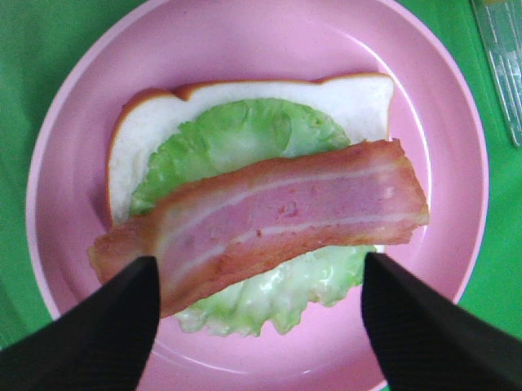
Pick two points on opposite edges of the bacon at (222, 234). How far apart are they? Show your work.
Actual size ~ 14.2 cm
Edge pixels: (97, 273), (415, 176)
Size in pixels = sqrt((415 - 97)**2 + (273 - 176)**2) = 332 px
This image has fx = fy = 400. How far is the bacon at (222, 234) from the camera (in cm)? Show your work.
Depth = focal length * actual size / size in pixels = 400 * 14.2 / 332 = 17.1 cm
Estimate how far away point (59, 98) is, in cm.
14.9
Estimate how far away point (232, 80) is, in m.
0.176
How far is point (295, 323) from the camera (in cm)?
20.2
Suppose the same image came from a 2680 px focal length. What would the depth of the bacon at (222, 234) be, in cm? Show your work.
Depth = focal length * actual size / size in pixels = 2680 * 14.2 / 332 = 114.6 cm
